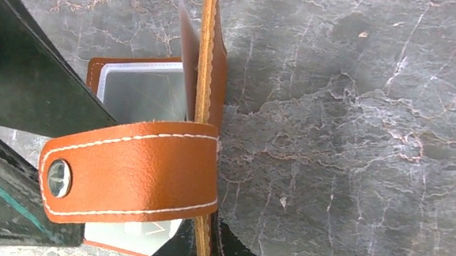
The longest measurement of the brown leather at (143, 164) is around 4.5 cm.
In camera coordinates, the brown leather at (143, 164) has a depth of 7.2 cm.
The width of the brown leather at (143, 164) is 2.1 cm.
